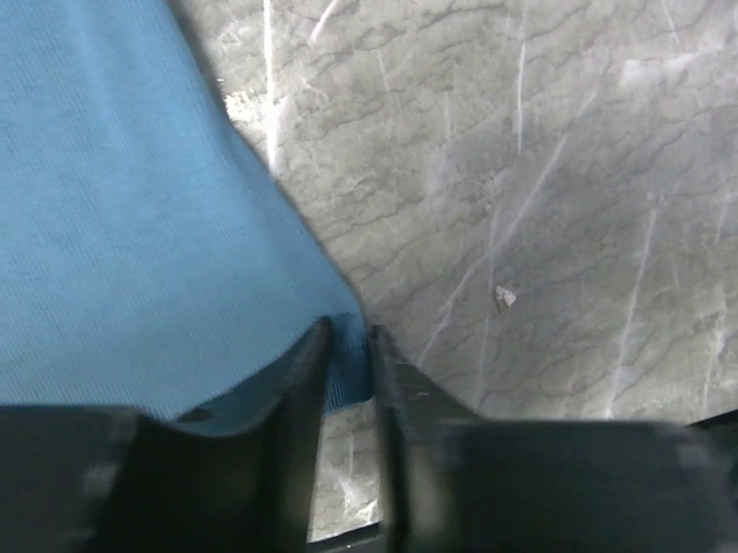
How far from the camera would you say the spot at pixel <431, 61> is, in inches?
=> Approximately 5.3 inches
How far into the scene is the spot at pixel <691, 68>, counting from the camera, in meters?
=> Approximately 0.138 meters
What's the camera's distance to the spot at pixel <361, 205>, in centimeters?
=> Approximately 14.4 centimeters
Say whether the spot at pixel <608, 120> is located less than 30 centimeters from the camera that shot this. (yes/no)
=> Yes
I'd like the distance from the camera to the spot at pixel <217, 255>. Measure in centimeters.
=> Approximately 14.3 centimeters
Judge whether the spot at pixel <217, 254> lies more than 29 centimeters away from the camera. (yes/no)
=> No
